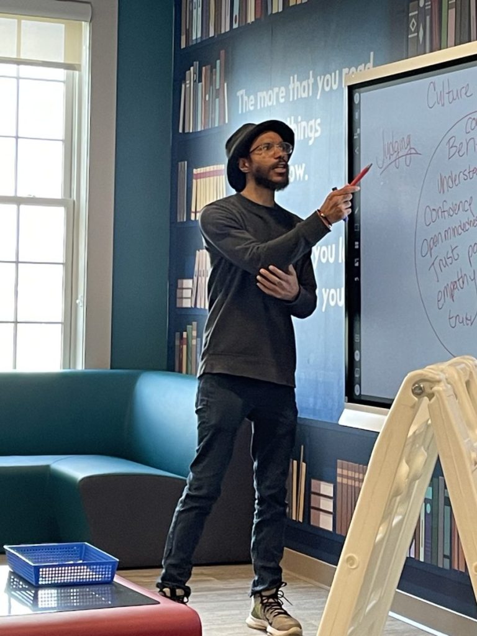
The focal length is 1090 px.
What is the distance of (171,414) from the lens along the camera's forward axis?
5332mm

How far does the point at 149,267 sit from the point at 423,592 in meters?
2.81

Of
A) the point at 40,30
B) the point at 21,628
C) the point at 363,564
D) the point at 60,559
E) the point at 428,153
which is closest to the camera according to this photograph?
the point at 363,564

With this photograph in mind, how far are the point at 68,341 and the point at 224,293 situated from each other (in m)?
2.35

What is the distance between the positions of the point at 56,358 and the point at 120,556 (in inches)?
62.9

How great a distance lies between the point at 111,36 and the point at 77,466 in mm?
2535

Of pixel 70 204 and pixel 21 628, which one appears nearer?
pixel 21 628

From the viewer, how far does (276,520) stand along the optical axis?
404cm

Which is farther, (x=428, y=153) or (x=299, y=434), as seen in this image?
(x=299, y=434)

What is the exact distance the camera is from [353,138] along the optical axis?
4195 mm

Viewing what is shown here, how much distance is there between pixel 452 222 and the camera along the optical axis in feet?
12.5

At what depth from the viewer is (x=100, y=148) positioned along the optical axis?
618 centimetres

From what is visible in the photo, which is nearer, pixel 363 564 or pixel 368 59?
pixel 363 564

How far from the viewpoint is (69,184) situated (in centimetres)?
627

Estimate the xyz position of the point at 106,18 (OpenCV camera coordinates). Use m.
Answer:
(-0.75, -1.71, 6.21)

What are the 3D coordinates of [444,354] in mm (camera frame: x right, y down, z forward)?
(719, 127, 3803)

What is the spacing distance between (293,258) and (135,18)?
293 cm

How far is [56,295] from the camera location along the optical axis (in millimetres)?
6223

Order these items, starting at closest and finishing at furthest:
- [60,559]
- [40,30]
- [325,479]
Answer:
[60,559] < [325,479] < [40,30]

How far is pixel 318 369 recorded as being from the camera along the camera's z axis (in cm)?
483

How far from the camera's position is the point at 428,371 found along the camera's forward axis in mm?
2023

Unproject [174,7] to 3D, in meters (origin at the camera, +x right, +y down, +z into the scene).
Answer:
(-0.37, -1.81, 6.34)

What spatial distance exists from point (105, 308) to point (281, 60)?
183 centimetres
